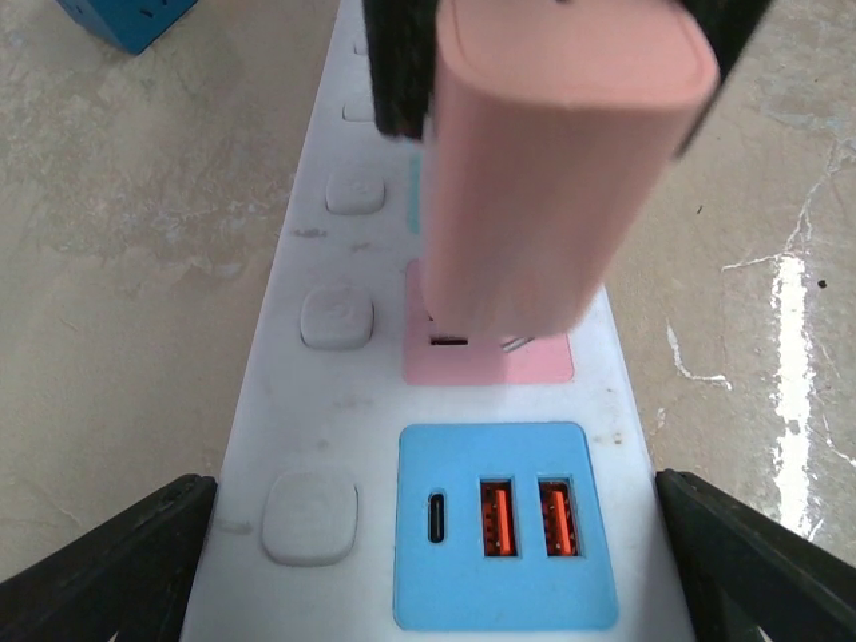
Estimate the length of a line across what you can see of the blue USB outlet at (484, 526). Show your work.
Real span: about 3.3 cm
Edges: (396, 526), (602, 526)
Span in pixels = 602 - 396 = 206 px
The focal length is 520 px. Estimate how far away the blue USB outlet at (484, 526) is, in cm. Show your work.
Distance from the camera = focal length * real span / span in pixels = 520 * 3.3 / 206 = 8.3 cm
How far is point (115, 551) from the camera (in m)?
0.07
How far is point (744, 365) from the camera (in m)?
0.18
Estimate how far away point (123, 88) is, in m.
0.30
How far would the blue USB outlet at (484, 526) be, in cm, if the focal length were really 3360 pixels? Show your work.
Distance from the camera = focal length * real span / span in pixels = 3360 * 3.3 / 206 = 53.8 cm
